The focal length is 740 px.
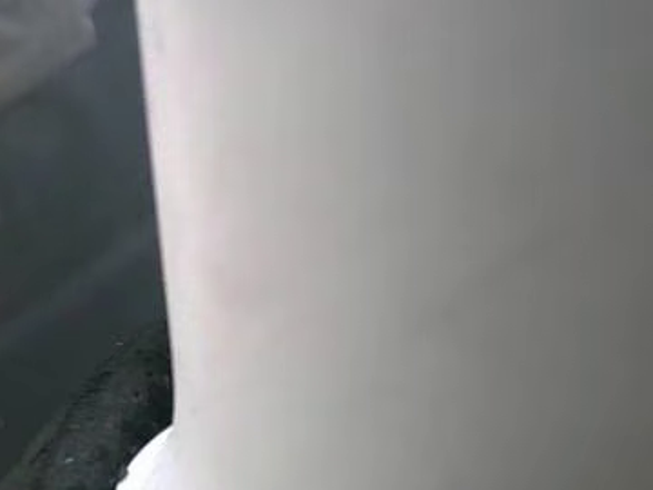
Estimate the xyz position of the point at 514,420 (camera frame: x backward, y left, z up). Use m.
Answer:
(-0.056, -0.015, -0.014)

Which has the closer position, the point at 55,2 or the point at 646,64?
the point at 646,64

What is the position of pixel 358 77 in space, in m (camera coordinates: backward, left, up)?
(-0.053, -0.002, 0.012)

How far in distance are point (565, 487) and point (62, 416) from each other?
44mm

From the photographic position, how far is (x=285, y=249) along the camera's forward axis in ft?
0.195

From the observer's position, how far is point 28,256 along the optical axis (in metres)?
0.180

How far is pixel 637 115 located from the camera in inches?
1.87

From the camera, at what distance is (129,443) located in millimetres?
65

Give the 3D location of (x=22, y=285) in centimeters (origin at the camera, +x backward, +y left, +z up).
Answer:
(-17.5, 7.1, -1.0)

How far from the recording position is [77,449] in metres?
0.064

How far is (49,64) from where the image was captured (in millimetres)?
220

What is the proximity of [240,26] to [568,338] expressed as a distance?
3.5 cm

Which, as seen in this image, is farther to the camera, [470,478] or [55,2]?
[55,2]

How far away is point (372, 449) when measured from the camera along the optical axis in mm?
58

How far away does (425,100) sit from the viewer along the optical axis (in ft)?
0.168

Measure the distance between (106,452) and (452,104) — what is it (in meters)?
0.042

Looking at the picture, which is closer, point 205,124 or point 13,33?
point 205,124

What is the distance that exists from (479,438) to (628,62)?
0.029m

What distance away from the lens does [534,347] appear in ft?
0.179
